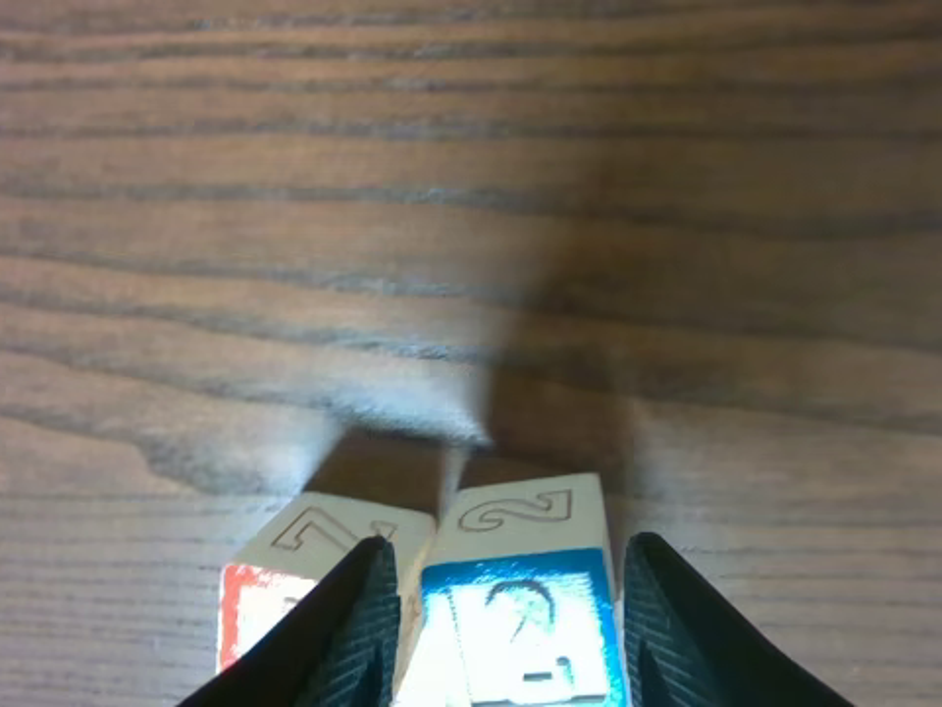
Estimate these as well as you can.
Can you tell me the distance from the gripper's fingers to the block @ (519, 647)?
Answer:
13 millimeters
